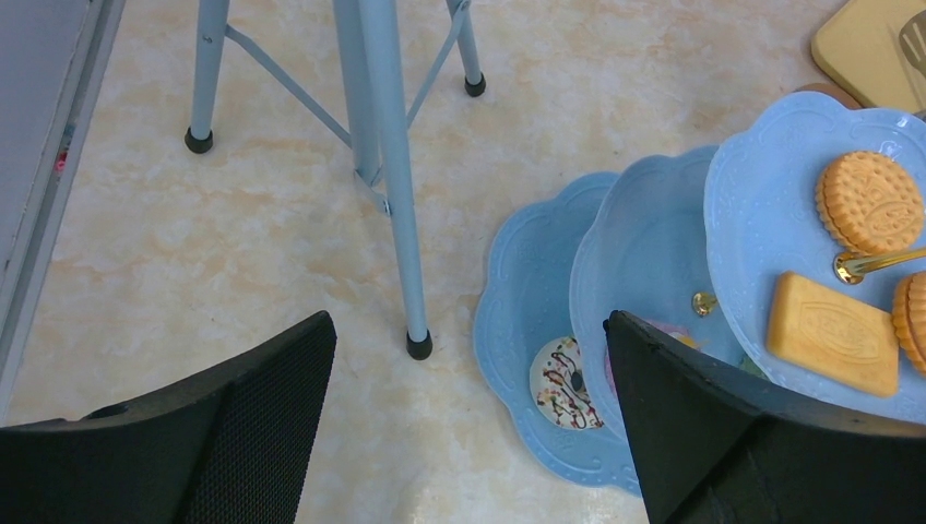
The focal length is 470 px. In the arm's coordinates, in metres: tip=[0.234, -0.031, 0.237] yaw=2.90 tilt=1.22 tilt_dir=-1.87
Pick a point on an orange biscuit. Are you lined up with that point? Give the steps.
Orange biscuit: pixel (869, 201)
Spot straight below the gripper: (425, 387)
Error right in the image: about 0.175 m
Error up in the image: about 0.061 m
Image right, in the arm's axes = (cos(yaw), sin(yaw)) = (cos(2.90), sin(2.90)) = (-0.971, 0.239)
Image up, in the arm's axes = (-sin(yaw), cos(yaw)) = (-0.239, -0.971)
Move = error right * image right + error up * image up = 0.175 * (-0.971, 0.239) + 0.061 * (-0.239, -0.971) = (-0.185, -0.017) m
Target = tip + move = (0.234, -0.031) + (-0.185, -0.017) = (0.049, -0.048) m
Length of the move = sqrt((-0.185)^2 + (-0.017)^2) = 0.186 m
Lined up (within 0.02 m)? 0.186 >= 0.02, so no
